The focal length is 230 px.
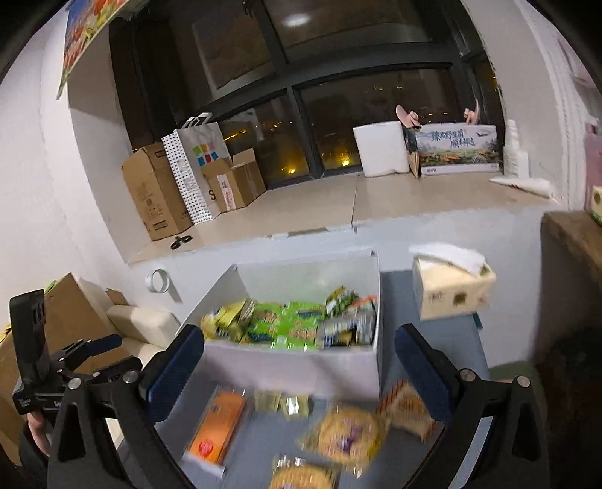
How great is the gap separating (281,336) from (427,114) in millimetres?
961

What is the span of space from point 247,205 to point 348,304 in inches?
25.01

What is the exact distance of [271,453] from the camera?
22.5cm

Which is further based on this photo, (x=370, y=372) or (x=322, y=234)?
(x=322, y=234)

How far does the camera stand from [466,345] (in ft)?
0.88

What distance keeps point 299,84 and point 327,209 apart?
61.4 centimetres

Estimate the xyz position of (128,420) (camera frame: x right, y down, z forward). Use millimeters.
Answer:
(-49, 47, 41)

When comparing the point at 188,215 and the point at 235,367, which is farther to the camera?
the point at 188,215

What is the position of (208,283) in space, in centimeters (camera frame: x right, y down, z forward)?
(-27.0, 6.9, 67.3)

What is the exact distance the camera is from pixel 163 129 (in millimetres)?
965

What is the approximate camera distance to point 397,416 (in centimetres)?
21.3

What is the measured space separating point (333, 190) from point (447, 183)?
35.4 cm

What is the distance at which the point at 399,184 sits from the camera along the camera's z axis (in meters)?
0.59

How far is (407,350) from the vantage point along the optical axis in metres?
0.09

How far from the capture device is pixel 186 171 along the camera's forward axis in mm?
779

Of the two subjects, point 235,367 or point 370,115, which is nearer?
point 235,367

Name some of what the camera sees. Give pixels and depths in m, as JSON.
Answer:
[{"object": "orange packet", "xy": [216, 426], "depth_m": 0.261}, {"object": "orange-striped packet", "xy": [405, 410], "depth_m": 0.214}, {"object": "tape roll", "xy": [158, 279], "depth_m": 0.704}, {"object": "white box", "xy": [294, 367], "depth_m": 0.244}, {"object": "tissue box", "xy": [452, 286], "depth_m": 0.292}]

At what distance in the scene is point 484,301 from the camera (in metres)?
0.29
